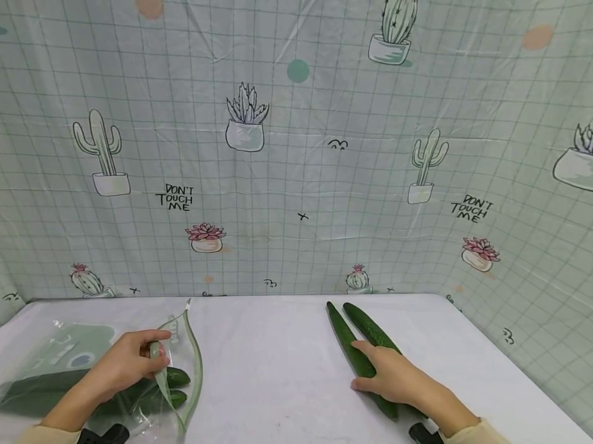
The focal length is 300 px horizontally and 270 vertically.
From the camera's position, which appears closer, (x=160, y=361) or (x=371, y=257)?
(x=160, y=361)

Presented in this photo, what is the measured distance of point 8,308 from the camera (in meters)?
0.551

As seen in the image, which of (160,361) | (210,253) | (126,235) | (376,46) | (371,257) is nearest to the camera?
(160,361)

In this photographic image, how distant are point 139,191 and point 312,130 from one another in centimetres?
34.3

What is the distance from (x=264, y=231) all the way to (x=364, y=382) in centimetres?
35.0

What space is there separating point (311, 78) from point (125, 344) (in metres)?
0.538

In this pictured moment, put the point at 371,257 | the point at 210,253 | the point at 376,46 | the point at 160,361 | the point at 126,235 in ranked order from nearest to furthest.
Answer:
the point at 160,361 < the point at 376,46 < the point at 126,235 < the point at 210,253 < the point at 371,257

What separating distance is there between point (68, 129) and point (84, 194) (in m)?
0.127

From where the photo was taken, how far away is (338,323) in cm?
65.4

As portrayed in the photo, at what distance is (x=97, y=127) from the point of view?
0.467 m

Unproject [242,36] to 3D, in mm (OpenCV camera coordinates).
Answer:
(-83, -317, 457)

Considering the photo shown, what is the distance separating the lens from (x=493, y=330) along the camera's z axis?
0.681m

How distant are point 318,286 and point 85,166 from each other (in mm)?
563

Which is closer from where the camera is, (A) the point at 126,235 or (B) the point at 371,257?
(A) the point at 126,235

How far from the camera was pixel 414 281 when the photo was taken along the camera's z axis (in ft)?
2.593

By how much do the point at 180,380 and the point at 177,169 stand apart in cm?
39.7

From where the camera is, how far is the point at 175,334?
1.756 ft

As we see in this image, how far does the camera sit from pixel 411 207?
2.187 feet

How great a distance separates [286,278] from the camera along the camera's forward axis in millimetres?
718

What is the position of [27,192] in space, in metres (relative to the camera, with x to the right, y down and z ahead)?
(-0.475, -0.059, 0.486)

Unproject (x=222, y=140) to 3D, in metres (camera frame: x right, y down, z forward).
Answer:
(-0.132, -0.162, 0.527)

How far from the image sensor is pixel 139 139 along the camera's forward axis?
0.490 m
